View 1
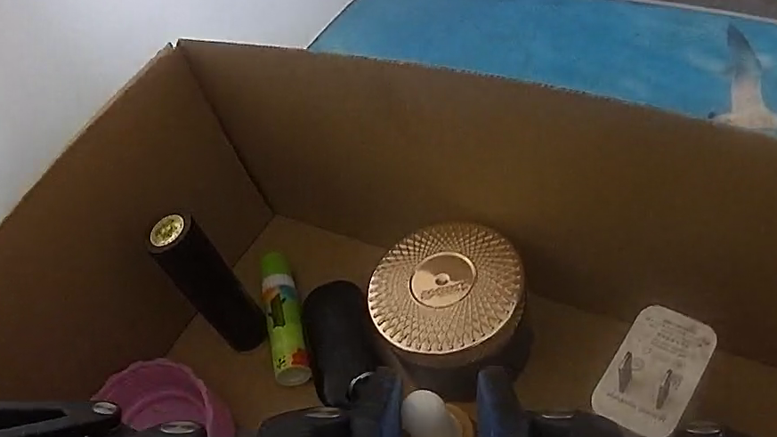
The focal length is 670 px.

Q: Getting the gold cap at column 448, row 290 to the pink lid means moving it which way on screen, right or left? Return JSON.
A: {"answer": "left"}
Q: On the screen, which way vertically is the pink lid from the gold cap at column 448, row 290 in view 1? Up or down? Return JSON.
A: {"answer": "down"}
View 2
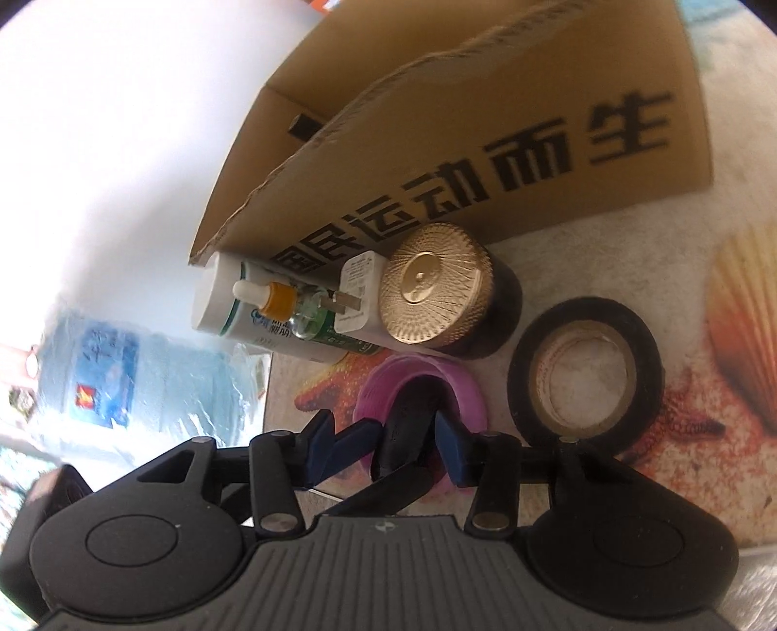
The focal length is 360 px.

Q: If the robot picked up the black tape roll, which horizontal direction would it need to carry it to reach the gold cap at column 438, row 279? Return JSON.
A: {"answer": "left"}
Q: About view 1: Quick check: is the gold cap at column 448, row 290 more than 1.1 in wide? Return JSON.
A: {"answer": true}
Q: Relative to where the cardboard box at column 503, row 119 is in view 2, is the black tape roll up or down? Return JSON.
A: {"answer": "down"}
